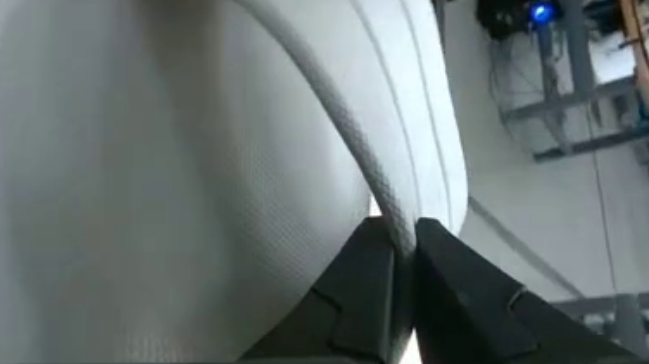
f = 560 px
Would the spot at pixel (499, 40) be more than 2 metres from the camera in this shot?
yes
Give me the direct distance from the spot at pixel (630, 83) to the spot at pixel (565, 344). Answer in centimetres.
around 353.6 centimetres
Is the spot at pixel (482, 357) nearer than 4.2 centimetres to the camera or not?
no
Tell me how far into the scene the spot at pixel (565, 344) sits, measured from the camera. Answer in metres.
around 0.060 metres
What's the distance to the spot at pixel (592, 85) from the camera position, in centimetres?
around 317.0 centimetres
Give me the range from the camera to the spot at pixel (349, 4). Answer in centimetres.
around 9.8 centimetres
